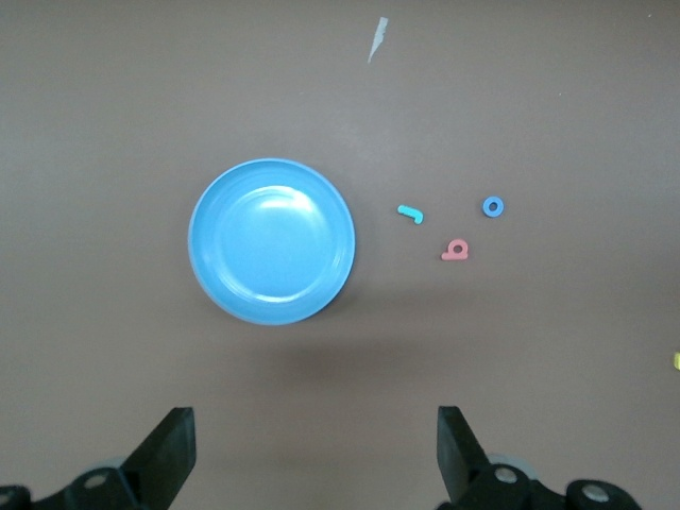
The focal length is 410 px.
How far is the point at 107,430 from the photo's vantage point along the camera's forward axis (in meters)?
0.539

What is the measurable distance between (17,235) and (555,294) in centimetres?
68.1

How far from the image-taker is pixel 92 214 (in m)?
0.507

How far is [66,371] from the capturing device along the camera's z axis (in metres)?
0.530

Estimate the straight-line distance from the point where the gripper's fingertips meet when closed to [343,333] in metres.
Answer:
0.363

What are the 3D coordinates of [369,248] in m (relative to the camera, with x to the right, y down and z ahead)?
(0.032, -0.014, 0.514)

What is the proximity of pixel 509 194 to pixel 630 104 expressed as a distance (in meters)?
0.180

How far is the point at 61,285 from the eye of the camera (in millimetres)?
517

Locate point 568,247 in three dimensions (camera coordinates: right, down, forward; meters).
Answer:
(0.284, -0.016, 0.515)

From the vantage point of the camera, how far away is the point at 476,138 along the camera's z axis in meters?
0.500

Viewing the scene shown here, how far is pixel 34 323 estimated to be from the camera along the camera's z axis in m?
0.523

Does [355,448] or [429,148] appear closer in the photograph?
[429,148]

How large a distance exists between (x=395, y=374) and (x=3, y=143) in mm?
562

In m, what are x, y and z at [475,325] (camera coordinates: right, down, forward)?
(0.169, 0.084, 0.525)

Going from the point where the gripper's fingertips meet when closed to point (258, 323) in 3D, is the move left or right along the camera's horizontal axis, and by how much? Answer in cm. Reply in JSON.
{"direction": "left", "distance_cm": 9.3}

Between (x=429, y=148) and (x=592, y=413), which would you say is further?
(x=592, y=413)

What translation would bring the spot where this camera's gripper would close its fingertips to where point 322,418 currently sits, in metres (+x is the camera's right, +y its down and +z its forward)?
(-0.017, 0.145, 0.373)

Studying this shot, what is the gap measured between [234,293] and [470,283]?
0.968 feet

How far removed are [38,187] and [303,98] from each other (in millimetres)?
344

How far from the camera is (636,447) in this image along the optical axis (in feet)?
1.783

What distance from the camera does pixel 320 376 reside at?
53.1cm

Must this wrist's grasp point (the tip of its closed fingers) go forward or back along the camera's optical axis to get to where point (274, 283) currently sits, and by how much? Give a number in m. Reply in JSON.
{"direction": "forward", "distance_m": 0.348}

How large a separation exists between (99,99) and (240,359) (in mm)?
362

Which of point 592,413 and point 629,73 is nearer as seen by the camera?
point 629,73

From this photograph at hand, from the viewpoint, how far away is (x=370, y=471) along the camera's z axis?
0.545 metres
